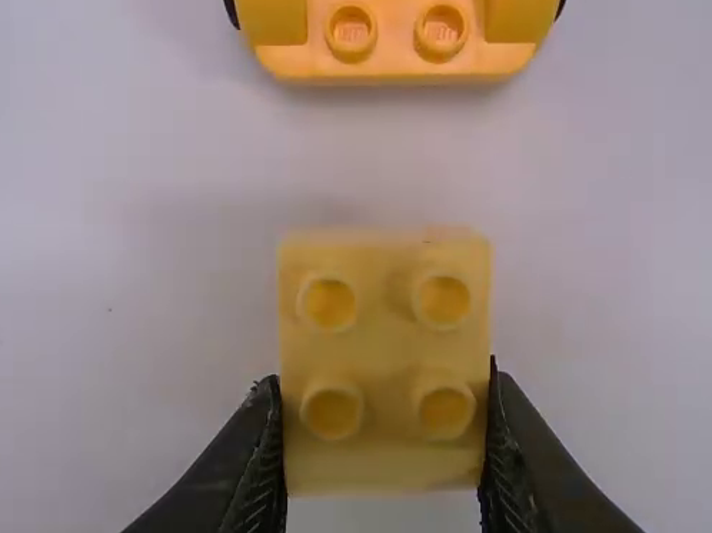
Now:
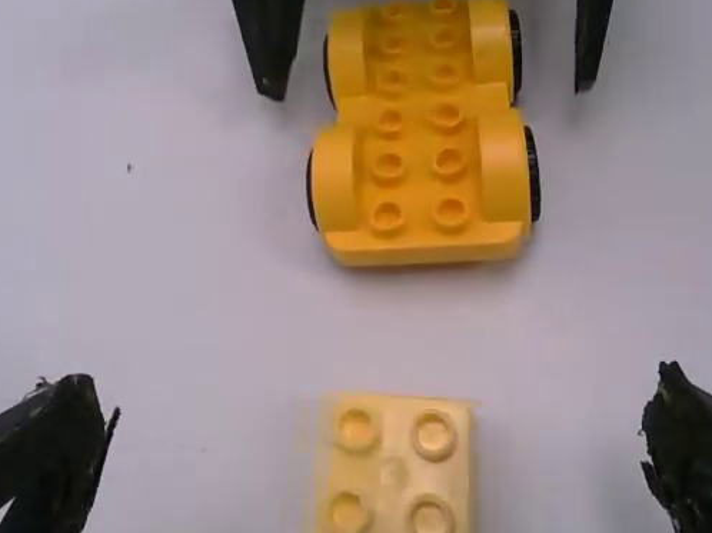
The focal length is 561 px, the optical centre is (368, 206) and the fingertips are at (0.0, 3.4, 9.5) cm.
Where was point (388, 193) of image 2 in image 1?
out of view
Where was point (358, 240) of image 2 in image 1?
[305, 60]
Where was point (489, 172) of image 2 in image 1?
out of view
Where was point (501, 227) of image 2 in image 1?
[507, 51]
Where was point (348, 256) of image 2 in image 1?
[289, 79]
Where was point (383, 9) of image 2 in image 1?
out of view
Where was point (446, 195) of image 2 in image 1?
out of view
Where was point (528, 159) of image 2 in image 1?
out of view
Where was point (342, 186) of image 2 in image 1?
out of view
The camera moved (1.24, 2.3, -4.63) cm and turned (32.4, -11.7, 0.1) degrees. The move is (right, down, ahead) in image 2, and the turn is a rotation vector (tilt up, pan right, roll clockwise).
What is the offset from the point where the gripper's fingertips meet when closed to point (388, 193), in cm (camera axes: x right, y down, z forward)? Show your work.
Same point in image 1: out of view, so can't triangulate
Depth by eye ≈ 15.0 cm
Right of the camera = (x - centre x) · depth / focal length = (388 - 368) · 15.0 / 561 = 0.5 cm
Down from the camera = (y - centre y) · depth / focal length = (193 - 206) · 15.0 / 561 = -0.3 cm
Offset = (right, down, depth) - fingertips = (0.5, -0.3, 15.0) - (0.0, 3.4, 9.5) = (0.5, -3.7, 5.5) cm
Is that point where the fingertips would close? no
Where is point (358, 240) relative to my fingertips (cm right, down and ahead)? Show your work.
Same point in image 1: (305, 60)
Lens distortion: small
Corrected for the turn = (305, 60) rotated by (-32.4, 11.7, -0.1) degrees = (423, 387)
Disparity in y = 387 - 240 = 147 px
Pixels from centre = 387 - 206 = 181 px
Depth = (focal length · move down - pixels from centre · move ahead) / disparity = (561 · 2.3 - 181 · (-4.63)) / 147 = (1290.3 - (-838.03)) / 147 = 2128.33 / 147 = 14.5 cm
Right of the camera = (x - centre x) · depth / focal length = (358 - 368) · 14.5 / 561 = -0.3 cm
Down from the camera = (y - centre y) · depth / focal length = (240 - 206) · 14.5 / 561 = 0.9 cm
Offset = (right, down, depth) - fingertips = (-0.3, 0.9, 14.5) - (0.0, 3.4, 9.5) = (-0.3, -2.5, 5.0) cm
Is that point where the fingertips would close? no
